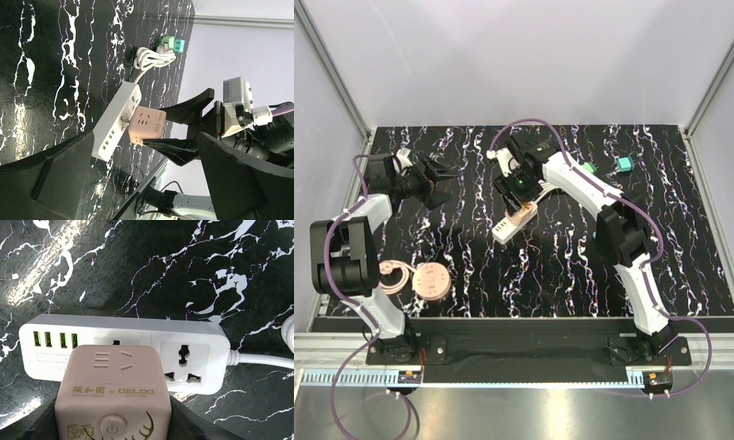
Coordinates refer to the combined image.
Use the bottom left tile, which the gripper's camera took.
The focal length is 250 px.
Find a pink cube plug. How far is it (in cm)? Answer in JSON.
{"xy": [112, 402], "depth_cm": 11.4}
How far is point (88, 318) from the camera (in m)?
0.202
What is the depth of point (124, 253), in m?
0.186
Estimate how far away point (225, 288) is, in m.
0.184
